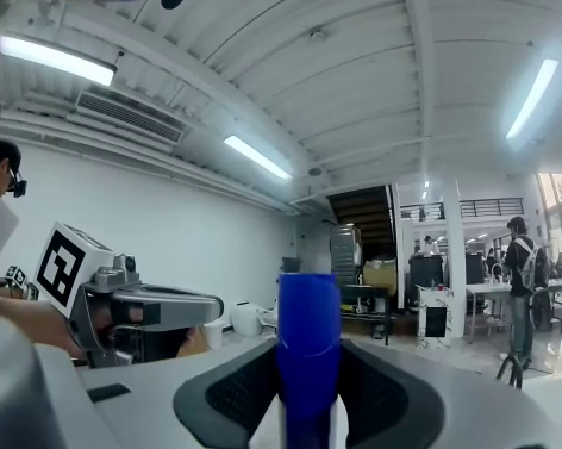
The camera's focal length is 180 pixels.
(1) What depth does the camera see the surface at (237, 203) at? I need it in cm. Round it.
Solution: Roughly 372 cm.
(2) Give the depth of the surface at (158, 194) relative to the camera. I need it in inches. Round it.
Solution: Approximately 101 in.
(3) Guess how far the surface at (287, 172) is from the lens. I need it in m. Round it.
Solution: I'd estimate 2.70 m.
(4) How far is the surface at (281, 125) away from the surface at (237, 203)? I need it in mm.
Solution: Close to 1909 mm.
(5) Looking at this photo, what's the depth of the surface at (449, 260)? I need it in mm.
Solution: I'd say 2006 mm.
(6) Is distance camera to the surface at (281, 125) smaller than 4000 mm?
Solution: yep
